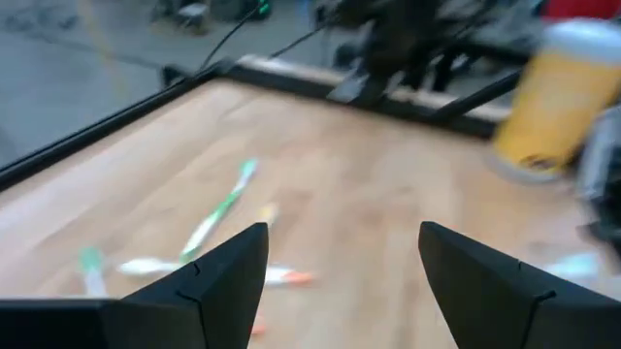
Which is the closer of the two, the surface at (100, 65) or the surface at (595, 263)? Tell me briefly. Closer: the surface at (595, 263)
Which is the closer of the two, the surface at (152, 40) or the surface at (165, 144)? Tell me briefly. Closer: the surface at (165, 144)
Which is the closer of the two, the surface at (218, 36) or the surface at (596, 115)? Tell me briefly. Closer: the surface at (596, 115)
For this image, determine the depth of the surface at (211, 137). Tell me briefly. Around 20.4 inches.
